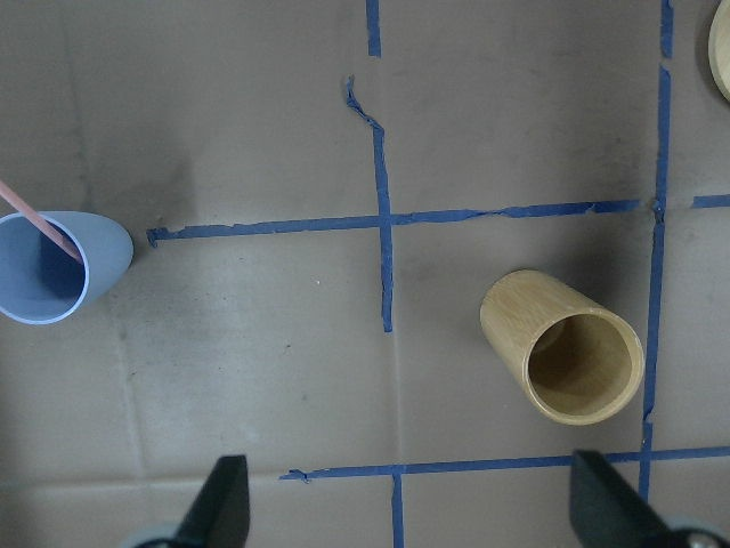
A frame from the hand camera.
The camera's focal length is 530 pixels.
Between the cup at (x=51, y=268) and the spot at (x=445, y=477), the one that lies farther from the camera is the spot at (x=445, y=477).
The distance of the cup at (x=51, y=268) from the spot at (x=124, y=325) is about 8 centimetres.
From the lens, the spot at (x=343, y=437) is about 50 centimetres away.
The spot at (x=173, y=412) has a depth from the camera of 49 centimetres.
From where the picture was taken, the spot at (x=630, y=376) is about 36 centimetres away.
